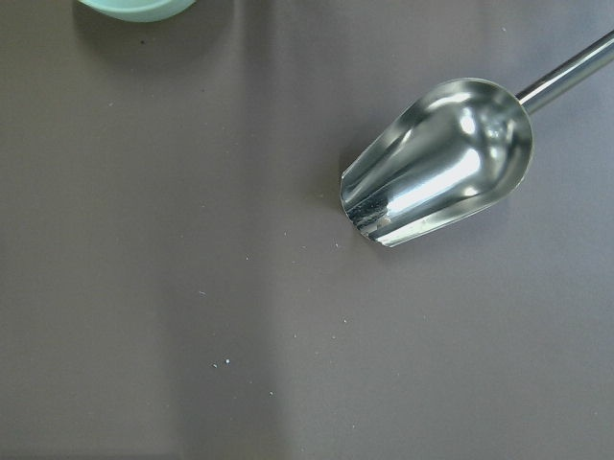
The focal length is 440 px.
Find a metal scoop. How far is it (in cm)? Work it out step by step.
Position in the image: (437, 163)
Opposite edges: (449, 81), (522, 179)
Size in pixels = sqrt((522 - 449)^2 + (179 - 81)^2) = 122 px
True size: about 9.1 cm
Depth = focal length * true size / size in pixels = 440 * 9.1 / 122 = 32.8 cm
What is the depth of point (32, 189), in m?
0.371
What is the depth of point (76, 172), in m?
0.371
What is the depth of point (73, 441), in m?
0.368
